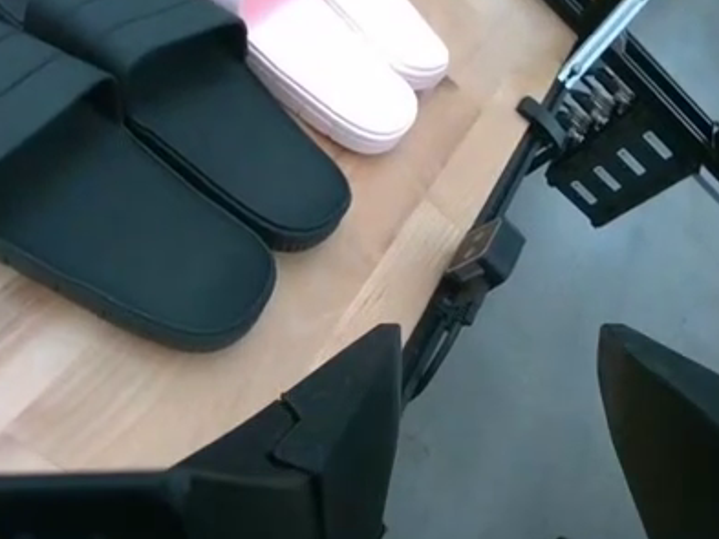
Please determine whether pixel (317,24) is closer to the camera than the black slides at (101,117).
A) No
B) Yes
A)
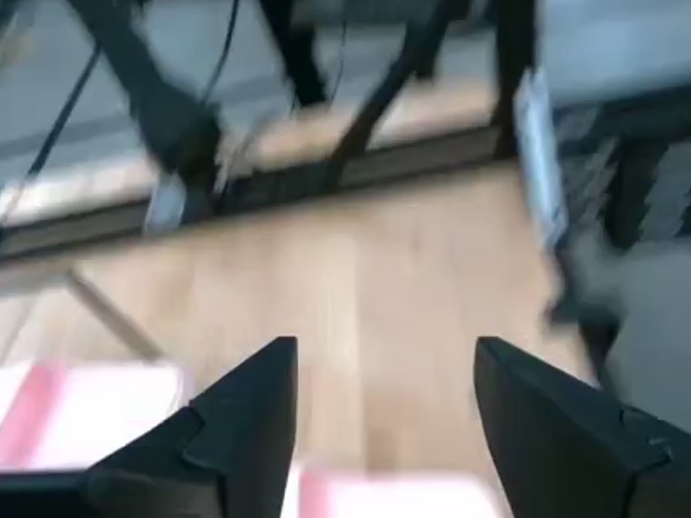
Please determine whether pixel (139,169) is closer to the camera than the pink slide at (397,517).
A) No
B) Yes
A)
